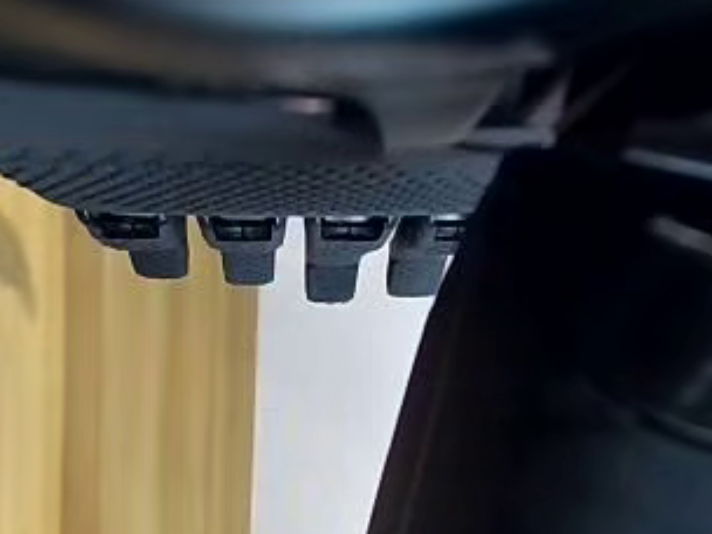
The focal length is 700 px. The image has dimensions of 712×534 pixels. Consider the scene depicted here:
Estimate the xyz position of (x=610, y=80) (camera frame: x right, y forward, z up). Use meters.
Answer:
(0.018, 0.055, 0.013)

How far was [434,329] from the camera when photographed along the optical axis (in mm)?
64

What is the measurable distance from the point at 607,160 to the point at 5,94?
4.7 cm

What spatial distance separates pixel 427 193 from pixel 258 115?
21 mm

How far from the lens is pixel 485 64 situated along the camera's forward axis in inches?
2.12

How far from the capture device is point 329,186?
0.243 ft

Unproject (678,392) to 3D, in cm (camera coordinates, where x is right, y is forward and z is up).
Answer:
(2.2, 4.9, -0.9)

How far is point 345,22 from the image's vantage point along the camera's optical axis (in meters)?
0.053

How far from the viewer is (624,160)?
53mm

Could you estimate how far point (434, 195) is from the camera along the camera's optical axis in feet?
0.243

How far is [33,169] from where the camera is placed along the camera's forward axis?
0.235 feet

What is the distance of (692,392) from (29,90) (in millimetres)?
55

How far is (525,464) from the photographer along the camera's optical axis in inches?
2.04

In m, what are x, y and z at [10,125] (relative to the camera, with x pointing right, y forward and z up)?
(-0.031, 0.063, 0.012)

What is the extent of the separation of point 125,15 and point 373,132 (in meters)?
0.022

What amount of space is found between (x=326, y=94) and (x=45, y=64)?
0.022 m

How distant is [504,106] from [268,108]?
0.062 ft

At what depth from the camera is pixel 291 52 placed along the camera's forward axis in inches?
2.14
